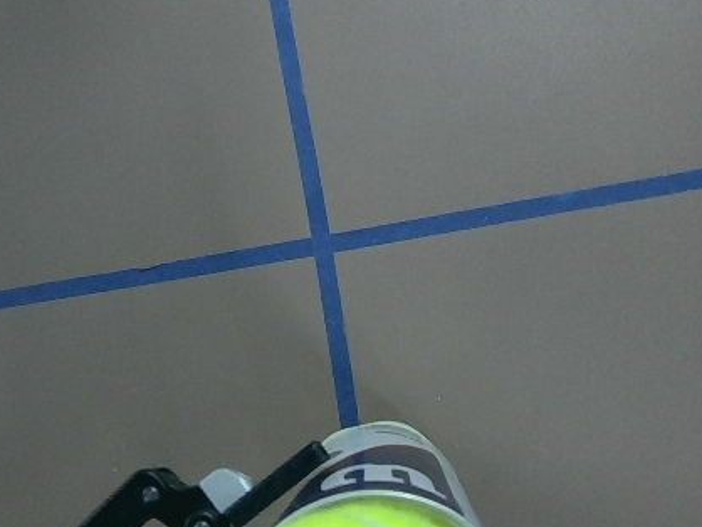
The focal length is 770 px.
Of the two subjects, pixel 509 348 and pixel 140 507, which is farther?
pixel 509 348

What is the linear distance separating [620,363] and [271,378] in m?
0.175

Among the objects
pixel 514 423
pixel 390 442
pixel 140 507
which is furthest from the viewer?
pixel 514 423

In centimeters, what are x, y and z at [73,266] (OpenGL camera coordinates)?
(-15.0, -0.1, -41.0)

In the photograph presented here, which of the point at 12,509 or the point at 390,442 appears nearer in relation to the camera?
the point at 390,442

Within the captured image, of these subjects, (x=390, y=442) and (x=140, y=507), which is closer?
(x=140, y=507)

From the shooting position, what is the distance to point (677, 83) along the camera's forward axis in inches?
15.87

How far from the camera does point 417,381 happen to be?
0.396m

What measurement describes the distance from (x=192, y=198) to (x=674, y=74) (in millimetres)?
254

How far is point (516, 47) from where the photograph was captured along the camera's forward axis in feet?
1.342

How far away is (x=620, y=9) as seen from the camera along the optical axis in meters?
0.408

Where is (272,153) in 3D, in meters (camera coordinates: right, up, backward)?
(-0.042, 0.058, -0.410)

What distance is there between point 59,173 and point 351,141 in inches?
6.31

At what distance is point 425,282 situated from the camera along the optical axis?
1.312 ft

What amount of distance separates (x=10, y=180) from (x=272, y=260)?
0.503 feet

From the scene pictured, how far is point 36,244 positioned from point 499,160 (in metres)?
0.251

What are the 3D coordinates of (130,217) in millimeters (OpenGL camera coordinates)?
(-119, 25, -411)

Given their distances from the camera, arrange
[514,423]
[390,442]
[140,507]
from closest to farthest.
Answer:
[140,507], [390,442], [514,423]

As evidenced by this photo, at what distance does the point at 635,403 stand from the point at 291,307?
0.177 metres

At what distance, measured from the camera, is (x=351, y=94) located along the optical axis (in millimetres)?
411

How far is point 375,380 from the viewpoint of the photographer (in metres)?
0.397

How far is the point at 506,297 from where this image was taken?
0.397 meters

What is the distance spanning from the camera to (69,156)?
1.365 ft
